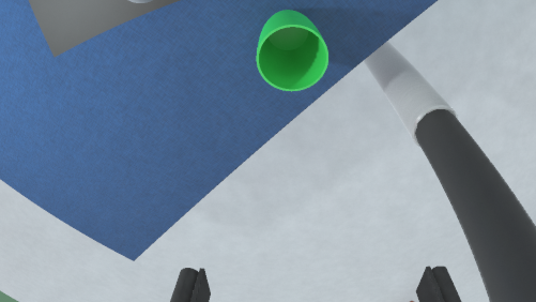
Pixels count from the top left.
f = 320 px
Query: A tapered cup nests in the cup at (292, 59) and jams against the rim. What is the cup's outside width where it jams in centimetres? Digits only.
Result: 7.1
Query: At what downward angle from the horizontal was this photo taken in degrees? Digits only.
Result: 53
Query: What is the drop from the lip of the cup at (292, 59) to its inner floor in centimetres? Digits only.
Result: 11.0
